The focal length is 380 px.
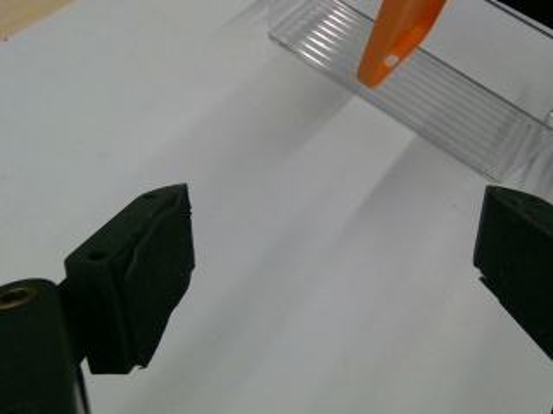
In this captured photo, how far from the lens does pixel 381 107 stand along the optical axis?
32.8 centimetres

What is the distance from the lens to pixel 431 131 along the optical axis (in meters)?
0.319

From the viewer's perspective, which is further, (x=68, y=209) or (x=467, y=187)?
(x=467, y=187)

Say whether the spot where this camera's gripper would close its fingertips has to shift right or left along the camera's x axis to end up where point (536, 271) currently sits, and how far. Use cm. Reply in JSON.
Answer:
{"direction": "right", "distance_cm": 3.5}

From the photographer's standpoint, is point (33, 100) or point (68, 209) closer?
point (68, 209)

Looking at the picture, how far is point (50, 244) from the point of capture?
26.0cm

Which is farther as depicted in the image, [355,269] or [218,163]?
[218,163]

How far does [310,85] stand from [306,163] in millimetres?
82

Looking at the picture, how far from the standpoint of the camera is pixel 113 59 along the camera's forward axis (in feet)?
1.087

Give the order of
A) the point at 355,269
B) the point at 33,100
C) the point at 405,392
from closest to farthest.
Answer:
the point at 405,392, the point at 355,269, the point at 33,100

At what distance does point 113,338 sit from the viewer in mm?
75

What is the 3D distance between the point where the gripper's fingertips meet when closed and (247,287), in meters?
0.158

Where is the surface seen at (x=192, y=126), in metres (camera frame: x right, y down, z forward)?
(-0.066, -0.064, 0.307)

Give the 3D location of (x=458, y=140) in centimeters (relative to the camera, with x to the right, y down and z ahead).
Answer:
(16.1, -5.9, 31.8)

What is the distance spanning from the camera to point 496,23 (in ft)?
1.282

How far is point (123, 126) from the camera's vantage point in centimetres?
30.3

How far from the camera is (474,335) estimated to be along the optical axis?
0.248m

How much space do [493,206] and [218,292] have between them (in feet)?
0.646

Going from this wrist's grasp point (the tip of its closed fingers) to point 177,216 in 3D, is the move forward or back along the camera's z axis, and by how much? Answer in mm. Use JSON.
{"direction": "back", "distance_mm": 18}

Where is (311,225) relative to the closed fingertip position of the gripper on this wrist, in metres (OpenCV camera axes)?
(0.006, 0.011, 0.166)

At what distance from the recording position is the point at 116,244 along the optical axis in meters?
0.075

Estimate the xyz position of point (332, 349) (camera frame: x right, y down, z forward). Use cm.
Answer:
(3.7, 9.2, 24.0)

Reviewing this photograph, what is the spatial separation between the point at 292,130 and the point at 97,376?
21.8cm

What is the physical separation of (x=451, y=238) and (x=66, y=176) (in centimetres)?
28.8

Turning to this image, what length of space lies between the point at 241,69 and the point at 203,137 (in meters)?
0.079

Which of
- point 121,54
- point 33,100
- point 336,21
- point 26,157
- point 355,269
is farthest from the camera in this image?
point 336,21

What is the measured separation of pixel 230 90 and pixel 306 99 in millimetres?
66
